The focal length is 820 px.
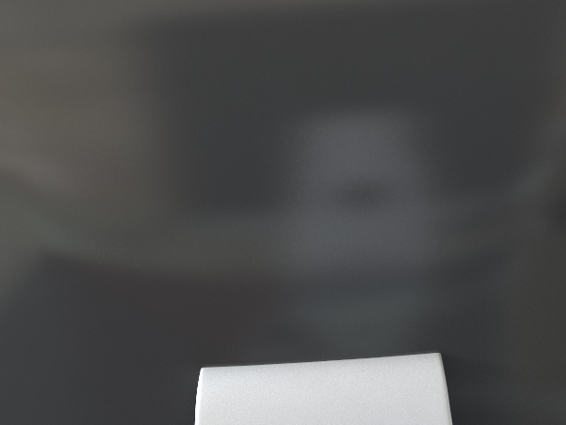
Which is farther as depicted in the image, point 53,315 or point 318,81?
point 53,315

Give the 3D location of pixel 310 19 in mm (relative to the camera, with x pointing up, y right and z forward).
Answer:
(76, 11, 320)

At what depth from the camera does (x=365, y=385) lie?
1.17 feet

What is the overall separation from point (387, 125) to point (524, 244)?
0.08 m

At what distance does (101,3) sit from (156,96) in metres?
0.04

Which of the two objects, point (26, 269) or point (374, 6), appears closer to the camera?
point (374, 6)

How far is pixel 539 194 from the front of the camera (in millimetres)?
331

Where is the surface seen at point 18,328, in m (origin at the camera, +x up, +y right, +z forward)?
(-0.05, -0.12, 0.38)

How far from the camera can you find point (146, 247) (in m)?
0.35

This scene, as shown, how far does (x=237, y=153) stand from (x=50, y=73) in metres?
0.08

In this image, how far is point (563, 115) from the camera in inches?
12.6

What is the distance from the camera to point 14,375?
39cm

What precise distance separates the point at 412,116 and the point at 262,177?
0.07 meters

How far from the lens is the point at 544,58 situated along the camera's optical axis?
1.03 feet

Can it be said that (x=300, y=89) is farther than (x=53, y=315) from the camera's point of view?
No

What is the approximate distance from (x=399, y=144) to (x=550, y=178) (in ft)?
0.21

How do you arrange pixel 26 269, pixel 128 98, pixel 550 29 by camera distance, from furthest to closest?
pixel 26 269, pixel 128 98, pixel 550 29

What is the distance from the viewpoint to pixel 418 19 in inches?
12.5

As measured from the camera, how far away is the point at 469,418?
37 cm

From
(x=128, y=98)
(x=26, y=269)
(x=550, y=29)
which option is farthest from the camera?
(x=26, y=269)

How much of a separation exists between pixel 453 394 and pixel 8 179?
0.21 meters

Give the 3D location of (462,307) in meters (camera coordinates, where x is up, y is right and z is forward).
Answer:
(-0.04, 0.08, 0.35)

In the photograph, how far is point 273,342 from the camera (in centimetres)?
36
